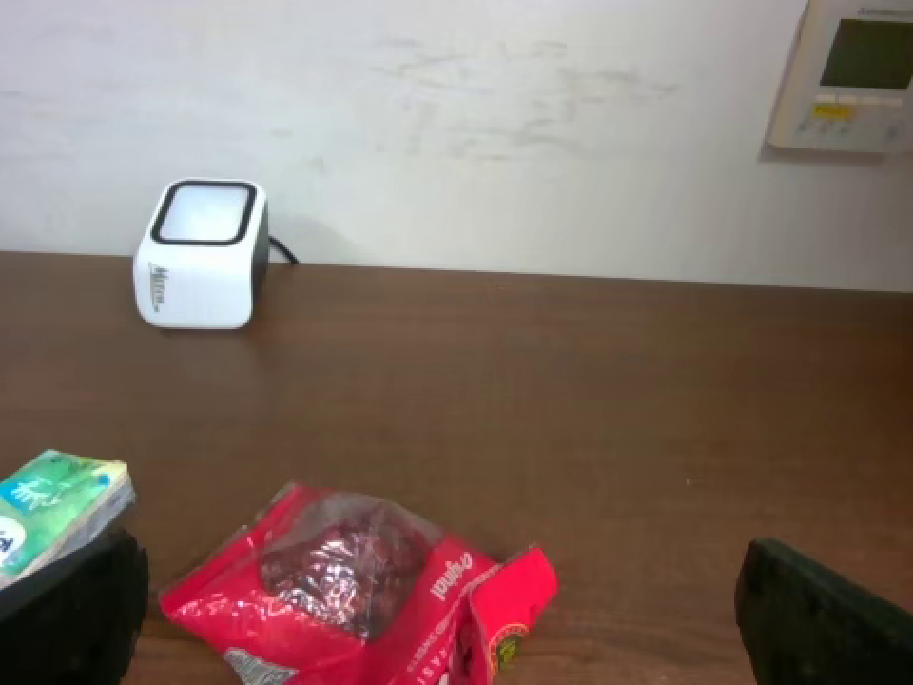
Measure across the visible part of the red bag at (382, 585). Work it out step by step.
Physical size ≈ 16.5 cm
Endpoints: (175, 585), (556, 585)
Size in the image = 556 - 175 = 381 px
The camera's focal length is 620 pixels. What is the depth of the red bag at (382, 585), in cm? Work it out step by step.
Distance = focal length * physical size / size in the image = 620 * 16.5 / 381 = 26.9 cm
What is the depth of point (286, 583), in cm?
24.9
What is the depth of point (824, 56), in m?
0.518
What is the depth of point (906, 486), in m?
0.379
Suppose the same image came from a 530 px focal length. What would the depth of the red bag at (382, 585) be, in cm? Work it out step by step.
Distance = focal length * physical size / size in the image = 530 * 16.5 / 381 = 23.0 cm
